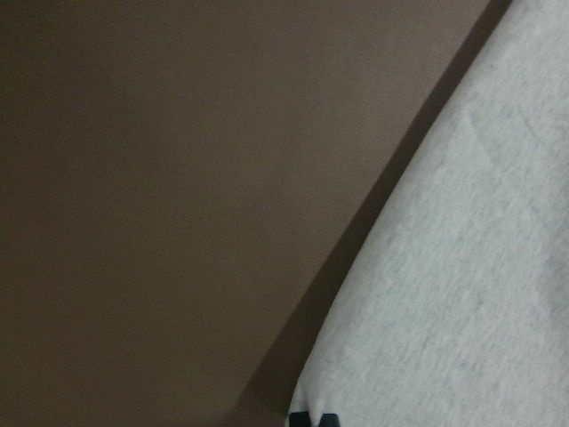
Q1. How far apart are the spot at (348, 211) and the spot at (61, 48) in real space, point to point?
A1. 4.6 inches

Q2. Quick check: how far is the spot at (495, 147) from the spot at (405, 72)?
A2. 2.3 inches

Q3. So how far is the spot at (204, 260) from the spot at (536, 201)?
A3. 6.6 inches

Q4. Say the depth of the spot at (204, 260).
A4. 6.0 inches

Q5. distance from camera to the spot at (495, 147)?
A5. 7.7 inches

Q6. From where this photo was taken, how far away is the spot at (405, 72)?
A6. 7.0 inches

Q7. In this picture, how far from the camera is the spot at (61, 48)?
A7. 5.1 inches

